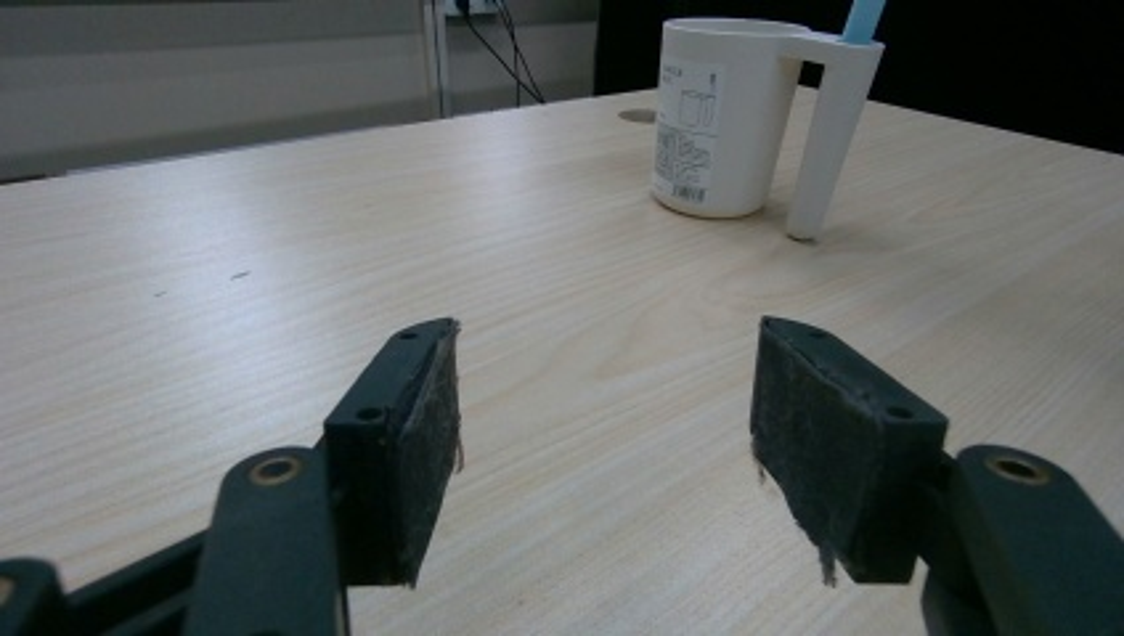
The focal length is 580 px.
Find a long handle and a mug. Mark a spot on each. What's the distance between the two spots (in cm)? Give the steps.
Long handle: pixel (849, 59), depth ≈ 25.2 cm
Mug: pixel (732, 59), depth ≈ 27.6 cm
Gap in the image plane ≈ 4.6 cm
Depth gap = 27.6 - 25.2 = 2.4 cm
Total distance = √(gap in the image plane² + depth gap²) = √(4.6² + 2.4²) = 5.2 cm
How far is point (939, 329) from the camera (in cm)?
24.1
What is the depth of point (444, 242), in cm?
29.5
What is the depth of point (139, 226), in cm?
29.9
